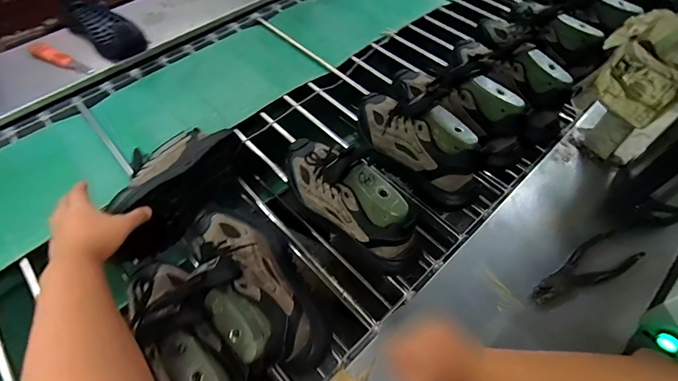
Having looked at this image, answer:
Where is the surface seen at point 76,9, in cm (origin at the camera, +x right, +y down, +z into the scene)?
(-67.8, -46.7, 93.9)

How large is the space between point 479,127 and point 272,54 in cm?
54.0

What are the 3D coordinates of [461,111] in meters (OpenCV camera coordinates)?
(0.223, -0.144, 0.663)

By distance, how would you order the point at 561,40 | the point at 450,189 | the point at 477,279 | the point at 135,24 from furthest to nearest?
the point at 135,24 > the point at 561,40 > the point at 450,189 > the point at 477,279

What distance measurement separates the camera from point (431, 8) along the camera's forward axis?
3.571 ft

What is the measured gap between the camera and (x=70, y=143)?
80.6cm

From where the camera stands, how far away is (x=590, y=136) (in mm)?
657

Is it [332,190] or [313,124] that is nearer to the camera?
[332,190]

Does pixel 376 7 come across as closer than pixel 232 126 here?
No

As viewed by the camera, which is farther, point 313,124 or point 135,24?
point 135,24

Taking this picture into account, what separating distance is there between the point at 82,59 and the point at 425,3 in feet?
3.098

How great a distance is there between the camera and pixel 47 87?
0.835 metres

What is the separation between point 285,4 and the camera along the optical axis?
3.612 feet

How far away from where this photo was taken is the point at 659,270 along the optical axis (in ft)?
1.857

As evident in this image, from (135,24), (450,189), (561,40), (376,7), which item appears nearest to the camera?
(450,189)

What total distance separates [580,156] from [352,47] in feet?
1.942

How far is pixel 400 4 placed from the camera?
3.594 ft

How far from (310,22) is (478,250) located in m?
0.834

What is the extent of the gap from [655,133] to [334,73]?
678mm

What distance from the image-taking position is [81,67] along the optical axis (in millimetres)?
864

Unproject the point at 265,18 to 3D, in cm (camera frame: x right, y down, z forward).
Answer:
(-21.3, -49.9, 105.7)

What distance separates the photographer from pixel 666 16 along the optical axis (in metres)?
0.503

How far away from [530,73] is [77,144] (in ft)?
3.146
